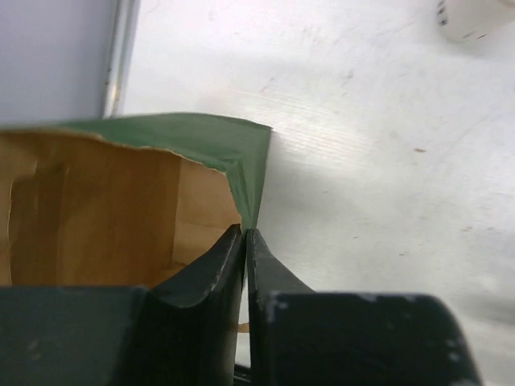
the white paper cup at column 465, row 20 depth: 0.312 m
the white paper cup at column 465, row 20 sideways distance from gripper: right by 0.210 m
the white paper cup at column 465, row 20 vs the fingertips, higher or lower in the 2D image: higher
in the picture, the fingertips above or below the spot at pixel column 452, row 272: above
